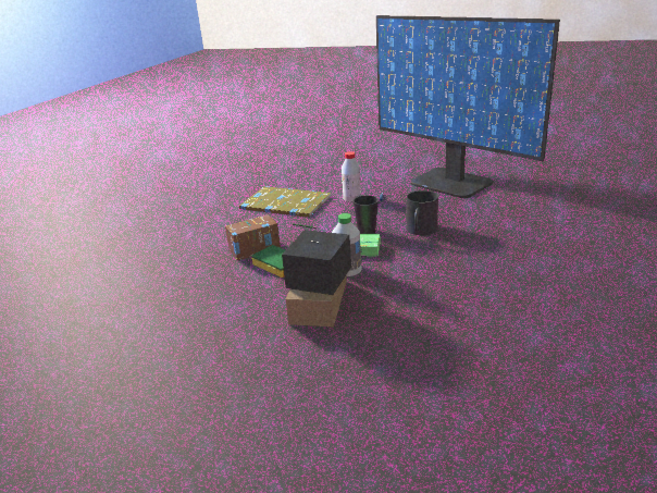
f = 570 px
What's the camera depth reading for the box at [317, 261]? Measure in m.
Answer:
1.13 m
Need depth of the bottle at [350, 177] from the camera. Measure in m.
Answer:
1.70 m
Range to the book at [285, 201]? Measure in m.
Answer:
1.74 m
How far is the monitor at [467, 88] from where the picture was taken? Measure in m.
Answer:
1.64 m
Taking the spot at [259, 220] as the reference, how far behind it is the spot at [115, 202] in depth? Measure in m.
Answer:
0.38 m
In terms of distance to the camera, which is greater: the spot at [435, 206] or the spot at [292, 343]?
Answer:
the spot at [435, 206]
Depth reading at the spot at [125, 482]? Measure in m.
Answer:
0.85 m
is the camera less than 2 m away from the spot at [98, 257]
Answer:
yes
